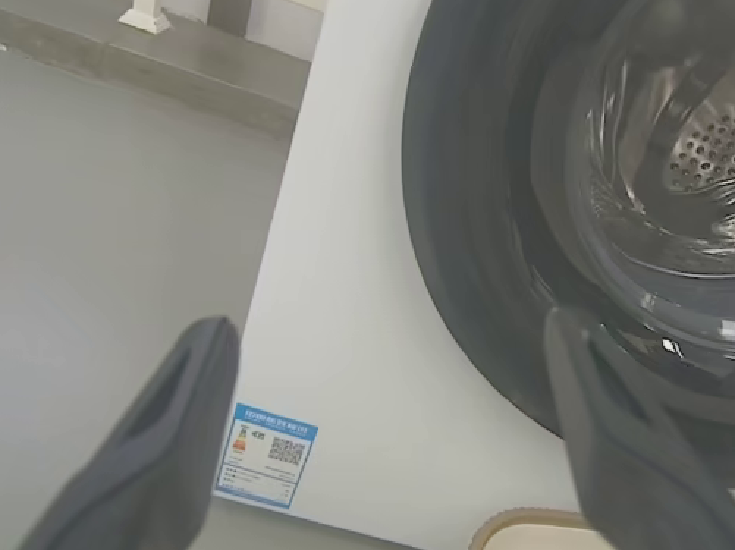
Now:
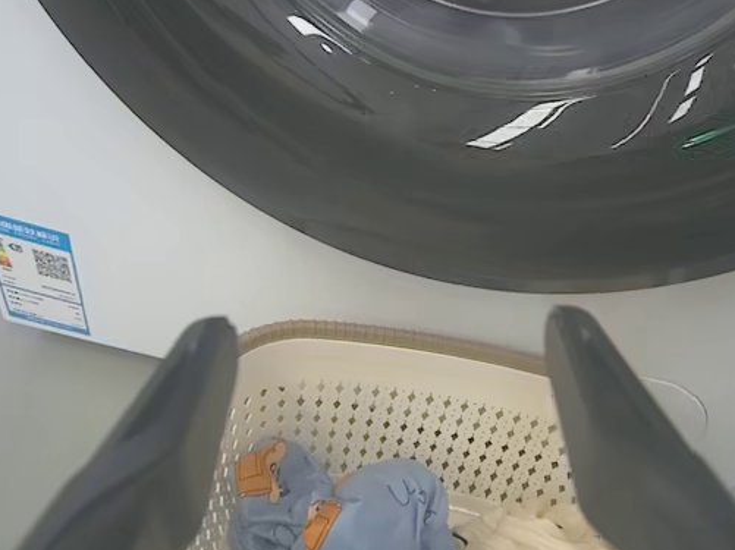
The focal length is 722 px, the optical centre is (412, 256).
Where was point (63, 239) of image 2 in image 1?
[311, 431]
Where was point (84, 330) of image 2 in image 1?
[284, 505]
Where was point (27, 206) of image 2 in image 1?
[289, 403]
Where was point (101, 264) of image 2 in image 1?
[336, 453]
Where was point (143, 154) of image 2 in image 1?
[421, 372]
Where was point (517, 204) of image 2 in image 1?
out of view
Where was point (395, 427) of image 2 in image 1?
out of view
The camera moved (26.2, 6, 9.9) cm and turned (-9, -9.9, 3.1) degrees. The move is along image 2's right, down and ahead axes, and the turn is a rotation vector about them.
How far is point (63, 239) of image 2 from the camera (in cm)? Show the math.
In image 1: (311, 431)
Lens distortion: small
Without the rotation = (311, 431) rotated by (9, 9.9, -3.1) degrees = (444, 315)
Parallax in x = 444 - 63 = 381 px
Pixels from centre = 444 - 412 = 32 px
Depth = (focal length · move right - pixels from centre · move ahead) / parallax = (722 · 26.2 - 32 · 9.9) / 381 = (18916.4 - 316.8) / 381 = 18599.6 / 381 = 48.8 cm
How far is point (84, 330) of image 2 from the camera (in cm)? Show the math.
In image 1: (284, 505)
Lens distortion: small
Without the rotation = (284, 505) rotated by (9, 9.9, -3.1) degrees = (423, 384)
Parallax in x = 423 - 84 = 339 px
Pixels from centre = 423 - 412 = 11 px
Depth = (focal length · move right - pixels from centre · move ahead) / parallax = (722 · 26.2 - 11 · 9.9) / 339 = (18916.4 - 108.9) / 339 = 18807.5 / 339 = 55.5 cm
